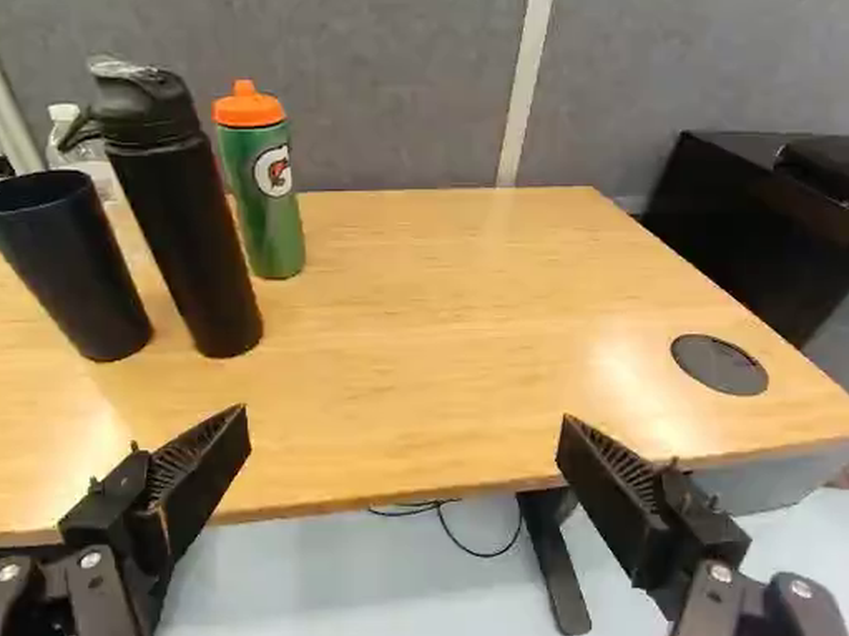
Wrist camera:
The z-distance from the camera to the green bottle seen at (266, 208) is 46 cm.
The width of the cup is 9 cm.
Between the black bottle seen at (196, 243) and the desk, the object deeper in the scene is the desk.
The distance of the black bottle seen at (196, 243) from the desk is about 26 cm.
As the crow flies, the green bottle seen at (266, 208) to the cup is 20 cm.
